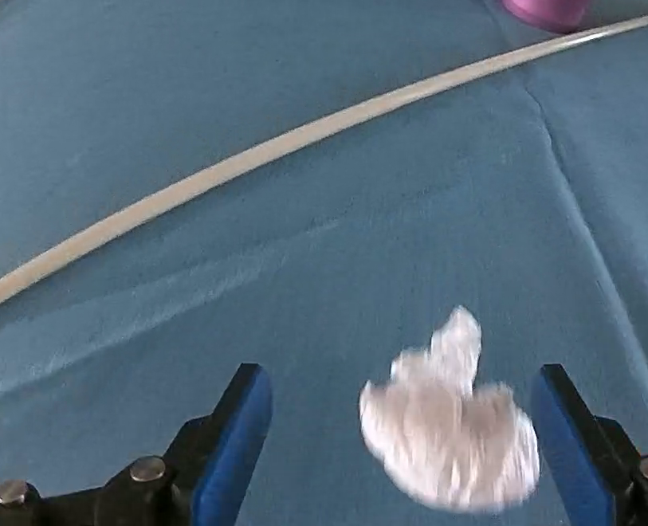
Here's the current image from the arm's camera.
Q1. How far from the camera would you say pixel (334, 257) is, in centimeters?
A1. approx. 18.7 cm

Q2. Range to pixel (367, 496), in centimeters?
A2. approx. 14.5 cm

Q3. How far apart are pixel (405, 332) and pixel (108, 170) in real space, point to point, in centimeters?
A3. approx. 14.6 cm

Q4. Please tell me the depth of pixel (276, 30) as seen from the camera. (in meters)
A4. approx. 0.256 m

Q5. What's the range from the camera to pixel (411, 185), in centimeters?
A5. approx. 20.5 cm

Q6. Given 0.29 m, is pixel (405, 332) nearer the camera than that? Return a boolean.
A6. true

